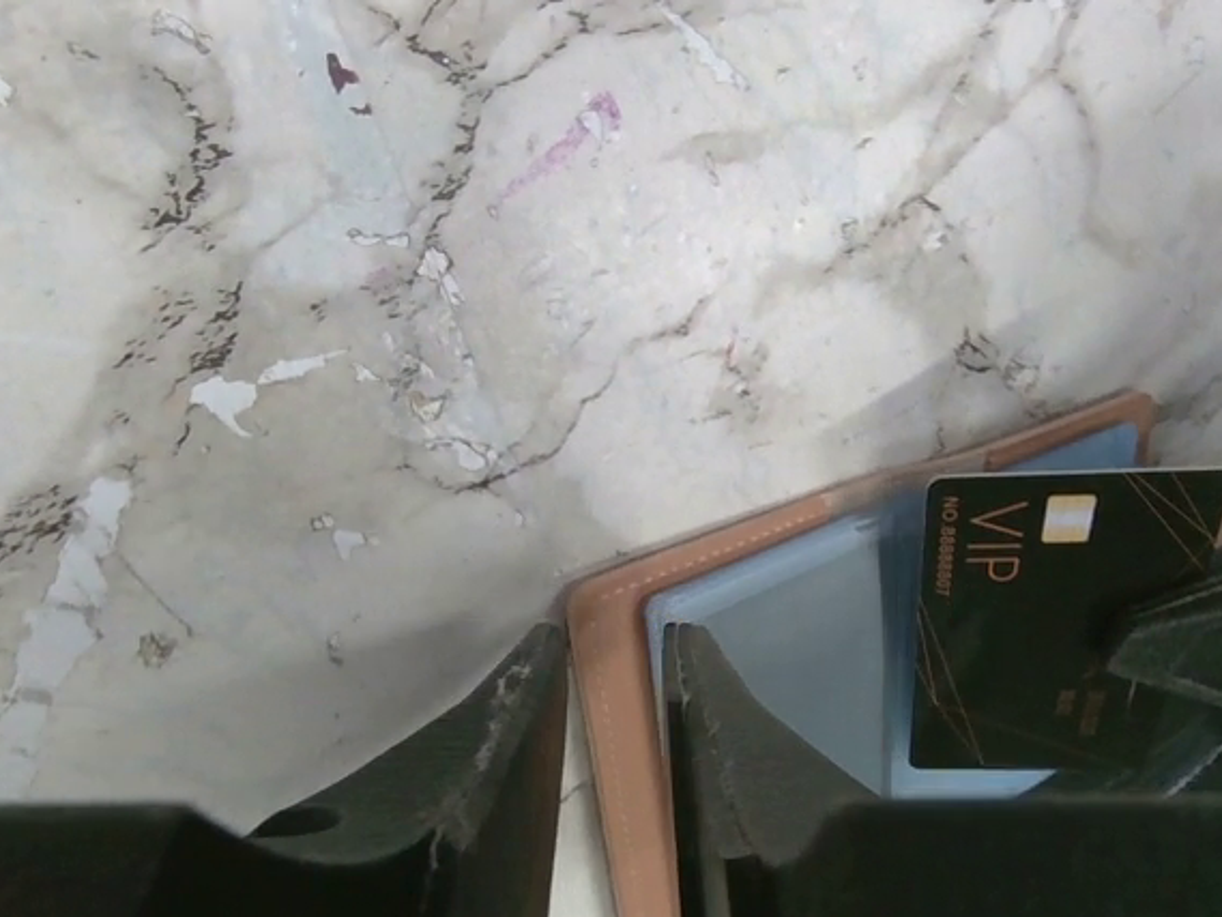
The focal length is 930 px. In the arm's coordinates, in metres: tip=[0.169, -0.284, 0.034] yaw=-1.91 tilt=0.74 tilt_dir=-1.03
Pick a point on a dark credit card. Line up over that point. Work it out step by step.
Dark credit card: pixel (1053, 546)
Going straight down, the gripper lands at: (568, 602)
Gap right in the image ≈ 0.089 m
Gap up in the image ≈ 0.005 m
Image right, in the arm's axes = (cos(yaw), sin(yaw)) = (cos(-1.91), sin(-1.91)) = (-0.333, -0.943)
Image up, in the arm's axes = (-sin(yaw), cos(yaw)) = (0.943, -0.333)
Move = gap right · image right + gap up · image up = 0.089 · (-0.333, -0.943) + 0.005 · (0.943, -0.333) = (-0.025, -0.086) m
New position = tip + move = (0.169, -0.284) + (-0.025, -0.086) = (0.144, -0.370) m
Distance to move = √((-0.025)² + (-0.086)²) = 0.090 m
Lined up before moving (within 0.02 m)? 0.090 ≥ 0.02, so no
